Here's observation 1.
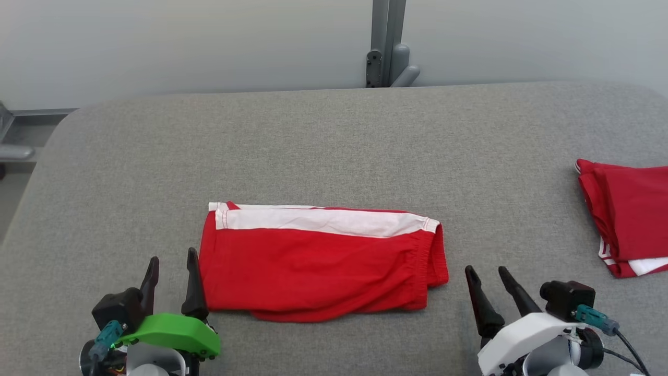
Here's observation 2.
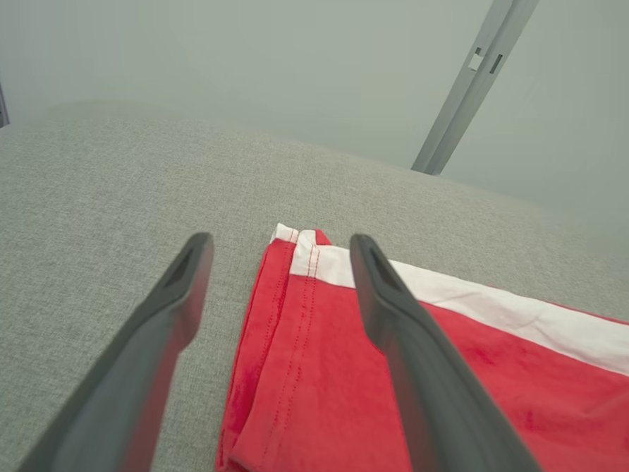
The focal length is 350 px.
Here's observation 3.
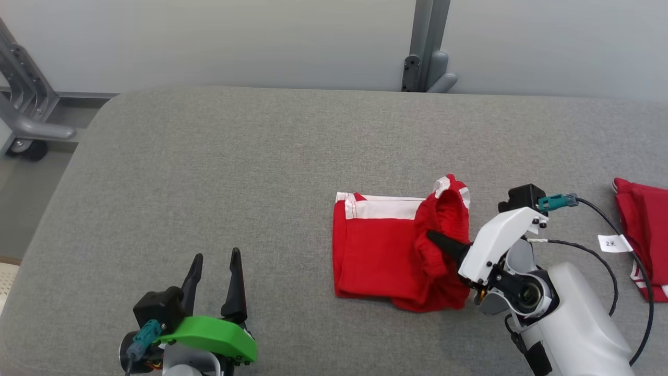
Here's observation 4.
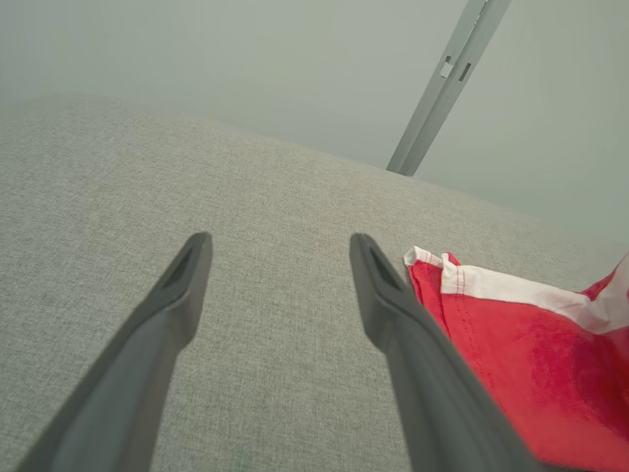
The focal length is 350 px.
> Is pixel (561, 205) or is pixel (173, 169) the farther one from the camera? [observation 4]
Farther: pixel (561, 205)
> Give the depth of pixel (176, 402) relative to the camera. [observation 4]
155 millimetres from the camera.
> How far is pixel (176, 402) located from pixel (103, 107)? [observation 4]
The distance is about 329 millimetres.
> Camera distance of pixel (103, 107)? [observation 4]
I'd estimate 341 millimetres.
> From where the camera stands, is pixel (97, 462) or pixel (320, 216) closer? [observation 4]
pixel (97, 462)
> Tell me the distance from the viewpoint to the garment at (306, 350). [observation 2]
The garment at (306, 350) sits about 184 millimetres away.
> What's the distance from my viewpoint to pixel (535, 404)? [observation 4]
222 millimetres.
